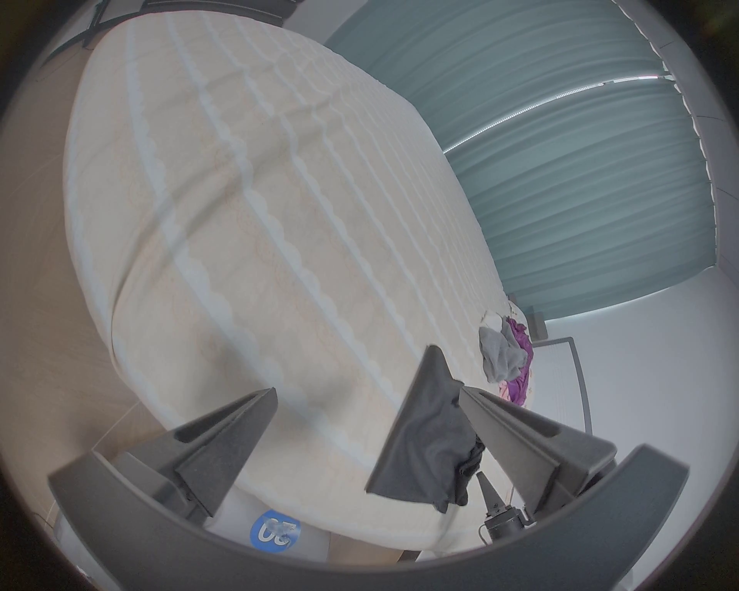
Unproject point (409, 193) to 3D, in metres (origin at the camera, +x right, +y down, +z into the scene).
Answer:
(0.088, -0.218, 0.395)

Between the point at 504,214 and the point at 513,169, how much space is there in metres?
0.345

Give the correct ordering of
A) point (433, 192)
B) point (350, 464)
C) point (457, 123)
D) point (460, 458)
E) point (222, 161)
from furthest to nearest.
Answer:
point (457, 123) > point (433, 192) > point (460, 458) > point (350, 464) > point (222, 161)

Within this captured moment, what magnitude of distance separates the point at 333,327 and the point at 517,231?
5.549 ft

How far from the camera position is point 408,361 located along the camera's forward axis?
0.254 meters

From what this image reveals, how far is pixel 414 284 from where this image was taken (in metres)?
0.309

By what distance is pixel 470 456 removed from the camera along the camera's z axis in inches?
11.36

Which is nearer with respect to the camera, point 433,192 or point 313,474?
point 313,474

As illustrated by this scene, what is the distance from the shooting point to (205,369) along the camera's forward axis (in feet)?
0.336

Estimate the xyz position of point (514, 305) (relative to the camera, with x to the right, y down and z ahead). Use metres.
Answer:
(1.089, 0.072, 1.292)

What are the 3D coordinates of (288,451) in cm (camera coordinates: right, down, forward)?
(-6.2, 12.0, 12.3)

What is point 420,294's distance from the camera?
12.48 inches

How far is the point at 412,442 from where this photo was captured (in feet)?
0.678

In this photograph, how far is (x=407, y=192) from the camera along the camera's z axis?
0.387m

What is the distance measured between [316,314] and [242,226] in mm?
98

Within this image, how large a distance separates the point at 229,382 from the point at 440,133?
5.786 ft

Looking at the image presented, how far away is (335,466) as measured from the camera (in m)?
0.145

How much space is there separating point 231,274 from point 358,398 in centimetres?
15.7

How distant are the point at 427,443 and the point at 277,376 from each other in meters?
0.218

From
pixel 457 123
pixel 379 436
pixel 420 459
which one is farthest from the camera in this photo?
pixel 457 123

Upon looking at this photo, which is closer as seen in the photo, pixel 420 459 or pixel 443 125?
pixel 420 459

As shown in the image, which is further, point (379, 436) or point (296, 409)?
point (379, 436)

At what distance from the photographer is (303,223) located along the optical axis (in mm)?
186
